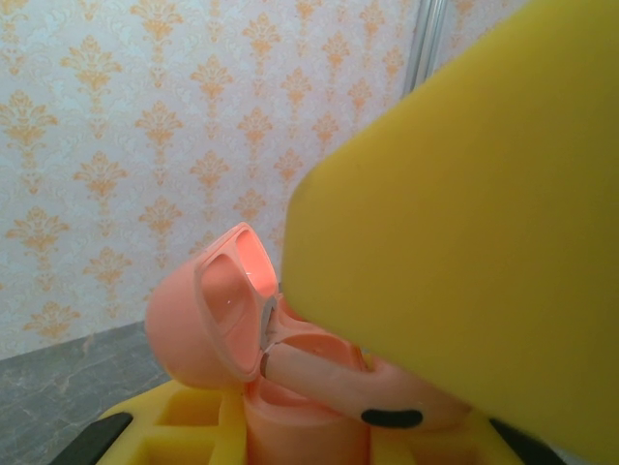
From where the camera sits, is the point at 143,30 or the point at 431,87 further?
the point at 143,30

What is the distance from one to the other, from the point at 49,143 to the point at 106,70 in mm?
104

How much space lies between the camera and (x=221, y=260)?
7.5cm

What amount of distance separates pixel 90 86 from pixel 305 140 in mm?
325

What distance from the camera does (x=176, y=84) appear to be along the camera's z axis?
0.479 m

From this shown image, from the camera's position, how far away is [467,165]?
0.027m

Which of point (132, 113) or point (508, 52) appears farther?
point (132, 113)

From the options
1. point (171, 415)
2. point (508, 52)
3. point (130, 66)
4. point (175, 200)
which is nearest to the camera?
point (508, 52)

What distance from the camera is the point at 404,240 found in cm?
3.0

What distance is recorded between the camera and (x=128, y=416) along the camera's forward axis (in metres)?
0.063

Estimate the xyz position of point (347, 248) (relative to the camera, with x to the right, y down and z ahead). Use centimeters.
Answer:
(0.4, 0.1, 3.5)

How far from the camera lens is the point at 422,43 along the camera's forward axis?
703 millimetres

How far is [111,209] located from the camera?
0.484 meters

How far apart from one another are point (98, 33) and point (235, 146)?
215 mm

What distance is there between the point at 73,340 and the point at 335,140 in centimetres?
51.0

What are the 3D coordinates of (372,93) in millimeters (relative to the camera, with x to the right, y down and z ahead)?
(125, -258, 699)

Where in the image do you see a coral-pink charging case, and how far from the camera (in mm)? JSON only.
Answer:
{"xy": [203, 310], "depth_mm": 52}

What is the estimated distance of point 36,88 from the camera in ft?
1.291
